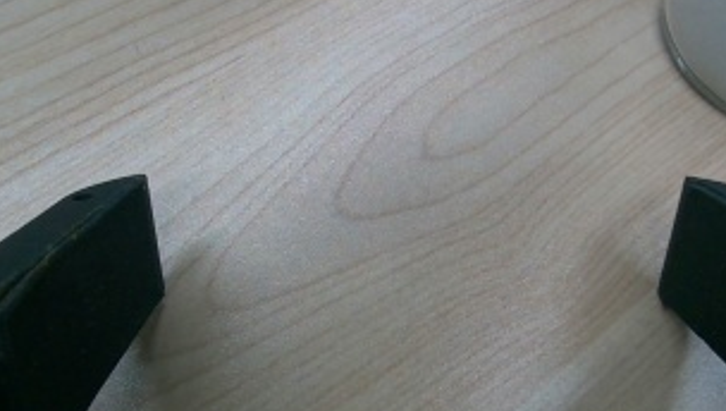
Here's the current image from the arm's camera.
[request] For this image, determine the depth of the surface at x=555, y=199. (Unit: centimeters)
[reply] ~8.3 cm
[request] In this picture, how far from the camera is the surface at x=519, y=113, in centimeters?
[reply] ~8.9 cm
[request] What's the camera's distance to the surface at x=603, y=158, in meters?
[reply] ~0.085 m
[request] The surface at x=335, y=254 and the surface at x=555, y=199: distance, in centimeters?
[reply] ~3.6 cm
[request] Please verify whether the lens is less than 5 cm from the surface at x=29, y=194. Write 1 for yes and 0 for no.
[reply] 0
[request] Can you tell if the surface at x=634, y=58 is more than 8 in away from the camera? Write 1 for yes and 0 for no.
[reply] 0
